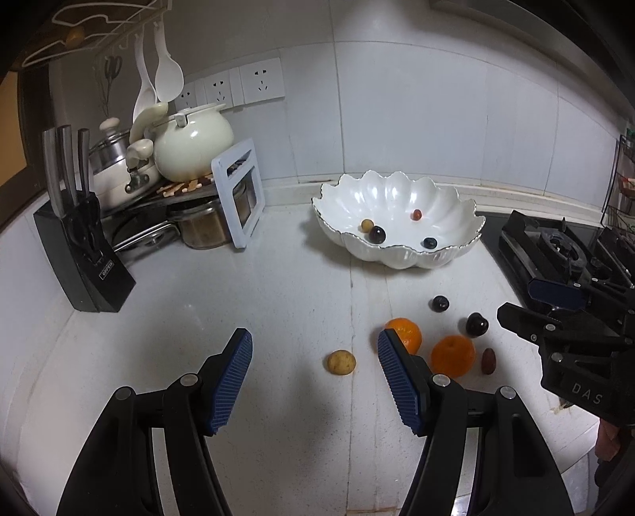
How wide does the hand have to open to take the small tan fruit (centimetres)? Round it. -> 3 centimeters
Depth check: which is nearer the camera, the white scalloped bowl or the small tan fruit? -> The small tan fruit
At what distance from the camera does the cream kettle appear (centimetres)? Round it. -> 32 centimeters
